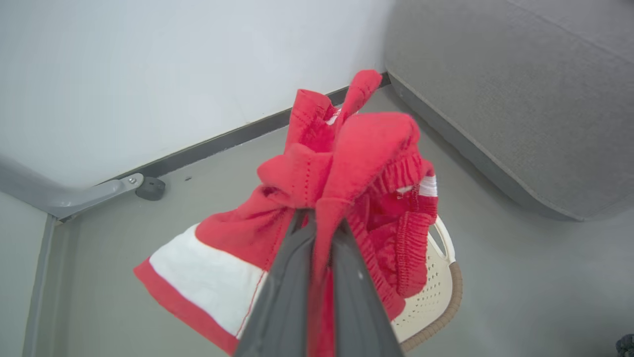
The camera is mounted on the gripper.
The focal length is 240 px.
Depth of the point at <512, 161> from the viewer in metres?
Estimated at 0.402 m.
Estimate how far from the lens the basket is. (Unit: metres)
0.328 m.
